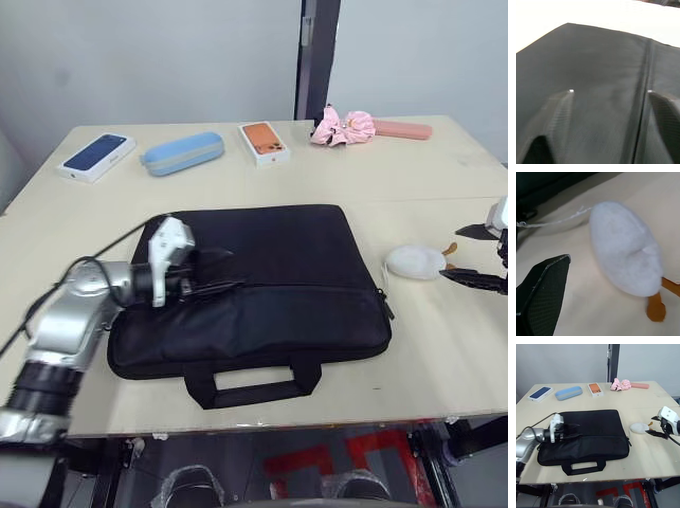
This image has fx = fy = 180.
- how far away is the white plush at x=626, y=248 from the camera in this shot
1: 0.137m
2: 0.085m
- 1
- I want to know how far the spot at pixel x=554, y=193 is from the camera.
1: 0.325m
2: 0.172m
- 2
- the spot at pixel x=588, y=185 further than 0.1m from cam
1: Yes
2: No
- 1
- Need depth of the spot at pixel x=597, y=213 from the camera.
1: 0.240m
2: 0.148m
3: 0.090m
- 2
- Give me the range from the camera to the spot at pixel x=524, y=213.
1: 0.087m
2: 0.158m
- 2
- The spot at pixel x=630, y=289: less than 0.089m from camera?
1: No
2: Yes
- 1
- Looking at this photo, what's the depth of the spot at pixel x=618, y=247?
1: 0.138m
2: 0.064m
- 1
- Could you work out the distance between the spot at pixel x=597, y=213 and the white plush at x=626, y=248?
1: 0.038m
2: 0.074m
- 1
